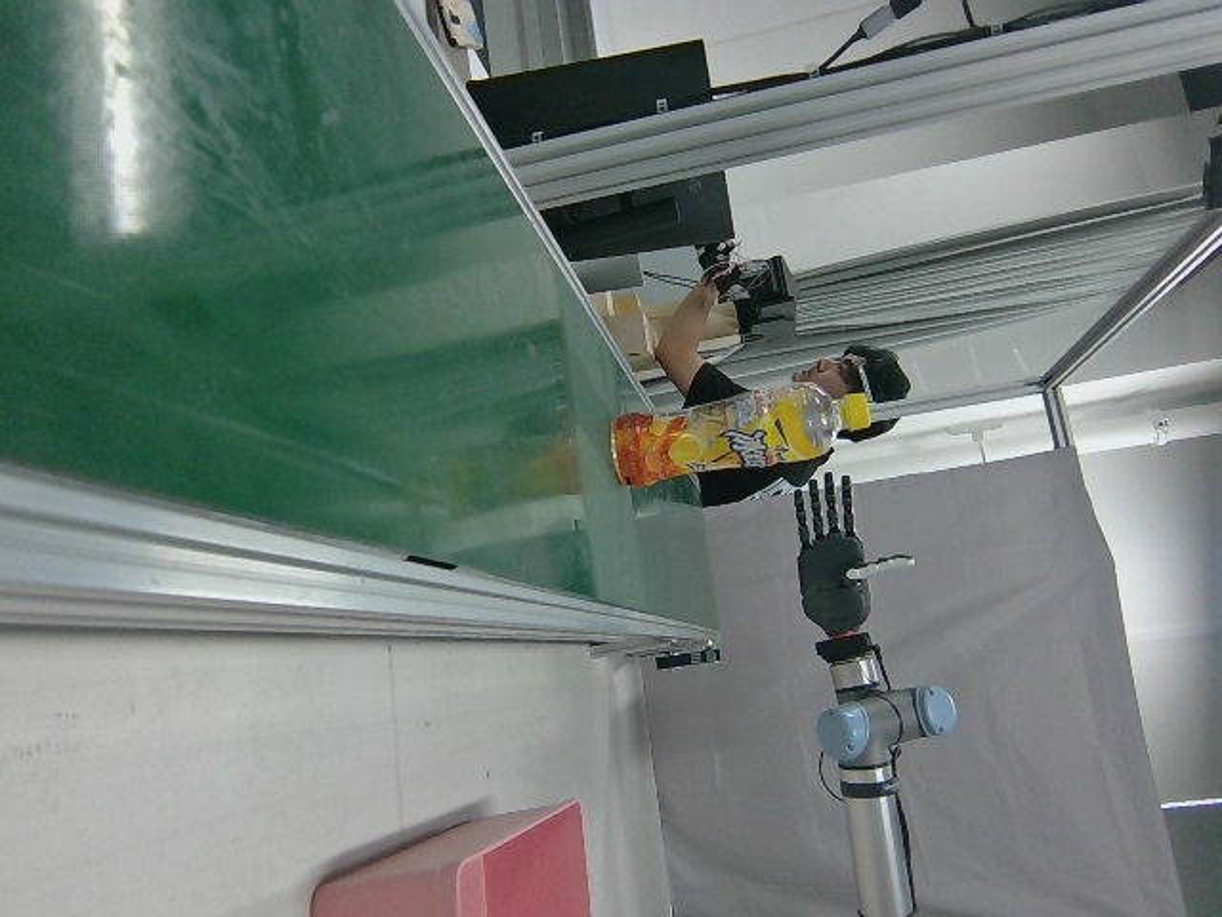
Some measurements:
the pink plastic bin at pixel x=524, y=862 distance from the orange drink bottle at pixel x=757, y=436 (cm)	46.0
